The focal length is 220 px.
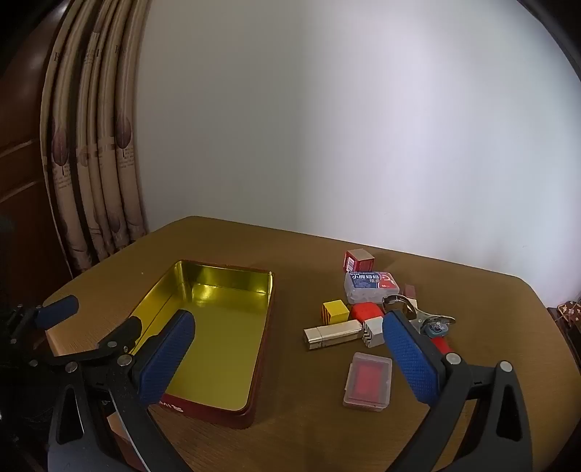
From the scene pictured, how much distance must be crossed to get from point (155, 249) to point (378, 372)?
1.762ft

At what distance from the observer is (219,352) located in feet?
0.84

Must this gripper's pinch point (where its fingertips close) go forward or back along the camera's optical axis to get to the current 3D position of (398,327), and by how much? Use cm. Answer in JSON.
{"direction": "back", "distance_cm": 3.8}

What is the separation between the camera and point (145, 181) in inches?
28.95

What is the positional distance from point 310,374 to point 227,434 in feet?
0.41

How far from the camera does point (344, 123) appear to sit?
0.46 m

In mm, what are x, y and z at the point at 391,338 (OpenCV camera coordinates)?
(50, 45, 96)

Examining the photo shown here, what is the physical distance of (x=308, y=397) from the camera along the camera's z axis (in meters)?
0.21

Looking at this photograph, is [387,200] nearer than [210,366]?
No

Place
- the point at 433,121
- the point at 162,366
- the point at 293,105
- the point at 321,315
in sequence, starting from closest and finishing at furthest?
the point at 162,366
the point at 321,315
the point at 433,121
the point at 293,105

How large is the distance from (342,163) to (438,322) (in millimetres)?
409

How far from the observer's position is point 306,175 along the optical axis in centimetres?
54.8

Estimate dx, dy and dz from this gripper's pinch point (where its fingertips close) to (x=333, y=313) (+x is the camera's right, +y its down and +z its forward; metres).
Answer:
(0.059, 0.055, 0.170)

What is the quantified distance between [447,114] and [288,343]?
591 mm

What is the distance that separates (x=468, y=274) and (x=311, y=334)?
472mm

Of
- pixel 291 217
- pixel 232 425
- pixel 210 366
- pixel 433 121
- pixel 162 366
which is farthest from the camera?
pixel 291 217

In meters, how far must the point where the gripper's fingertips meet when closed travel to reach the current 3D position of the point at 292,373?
0.16

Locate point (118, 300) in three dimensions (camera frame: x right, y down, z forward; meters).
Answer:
(-0.319, 0.097, 0.314)

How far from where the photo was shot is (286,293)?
0.38m

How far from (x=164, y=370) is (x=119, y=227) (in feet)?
2.92

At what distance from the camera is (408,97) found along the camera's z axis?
381 millimetres

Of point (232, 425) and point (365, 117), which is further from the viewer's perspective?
point (365, 117)

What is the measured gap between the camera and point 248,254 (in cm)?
49.9

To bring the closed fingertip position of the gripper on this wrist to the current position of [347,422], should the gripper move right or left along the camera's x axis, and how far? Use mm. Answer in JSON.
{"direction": "right", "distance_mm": 59}

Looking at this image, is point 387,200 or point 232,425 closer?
point 232,425

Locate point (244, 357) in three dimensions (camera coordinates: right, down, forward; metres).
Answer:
(-0.058, 0.138, 0.254)

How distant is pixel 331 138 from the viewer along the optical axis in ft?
1.61
